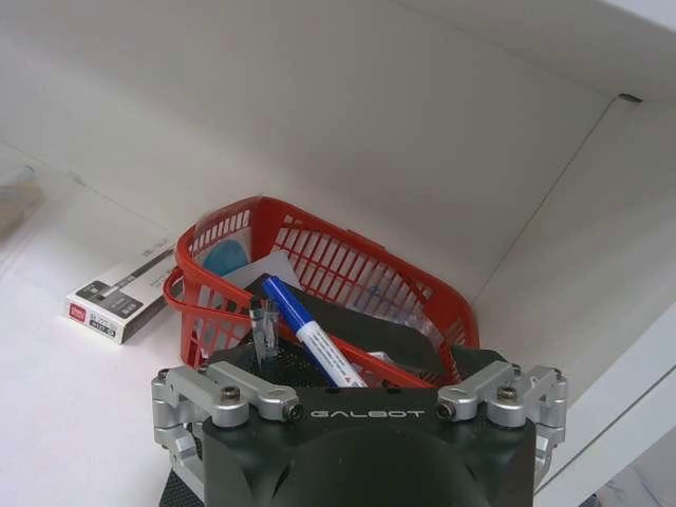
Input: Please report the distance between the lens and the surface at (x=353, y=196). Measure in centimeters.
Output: 43.1 centimeters.
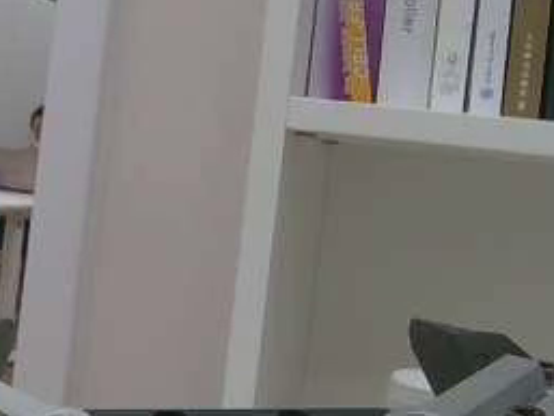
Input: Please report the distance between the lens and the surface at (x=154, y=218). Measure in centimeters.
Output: 74.0 centimeters.
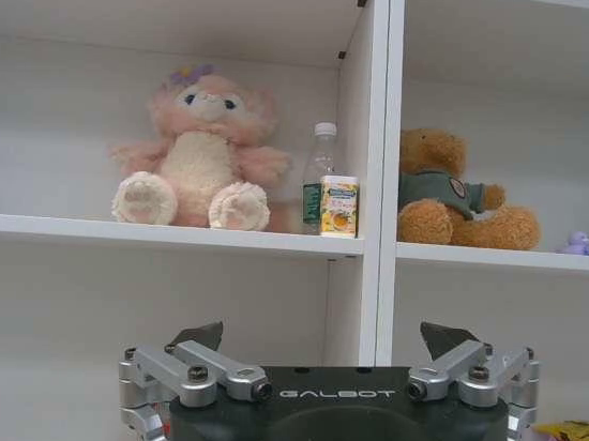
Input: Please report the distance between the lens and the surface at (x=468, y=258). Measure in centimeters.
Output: 48.9 centimeters.
